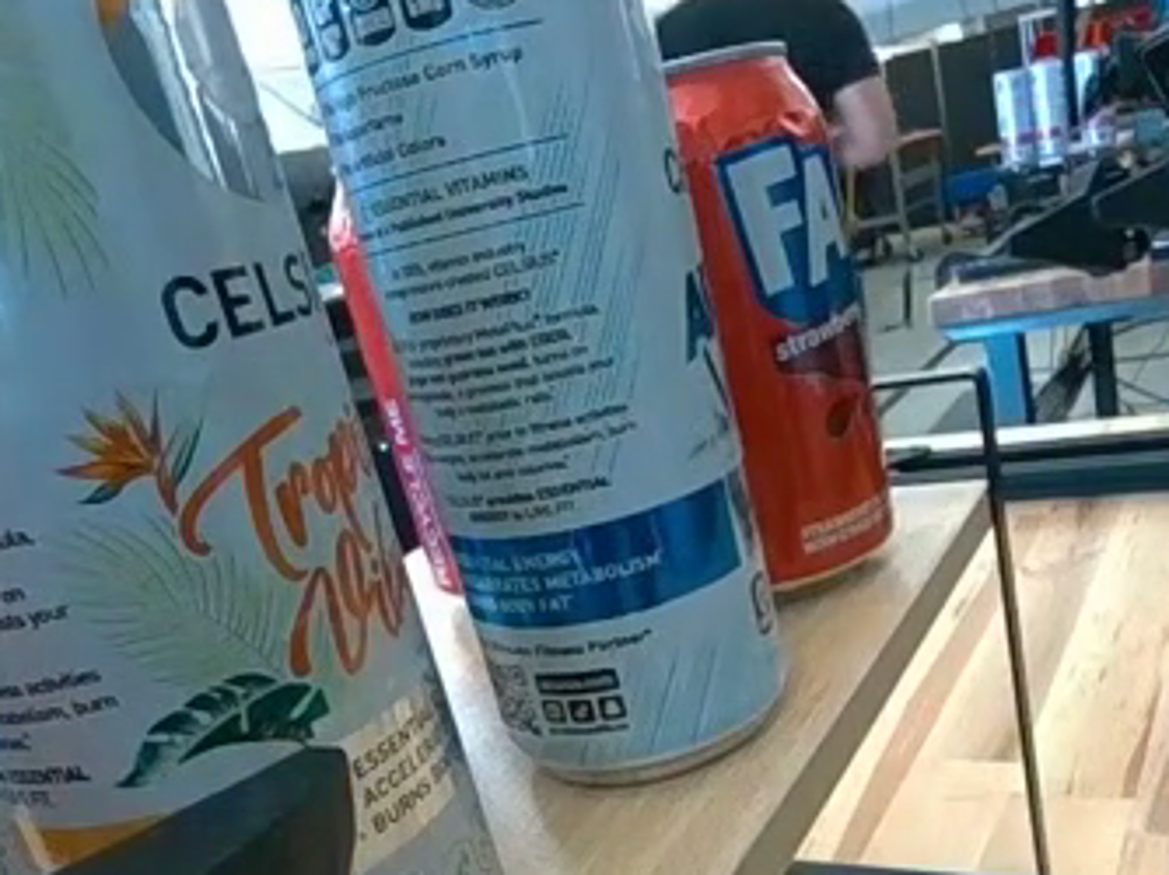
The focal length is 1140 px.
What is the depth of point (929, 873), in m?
0.402
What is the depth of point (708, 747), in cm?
20.5
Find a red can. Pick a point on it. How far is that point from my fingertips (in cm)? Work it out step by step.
Where the fingertips would meet: pixel (774, 805), depth ≈ 11.0 cm
Red can: pixel (750, 124), depth ≈ 24.0 cm
Ahead = object depth - fingertip depth = 24.0 - 11.0 = 13.0 cm
Right of the fingertips ≈ 0.7 cm
Down from the fingertips ≈ -12.2 cm
Distance = √(ahead² + right² + down²) = √(13.0² + 0.7² + (-12.2)²) = 17.8 cm
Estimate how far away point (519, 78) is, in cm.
16.9
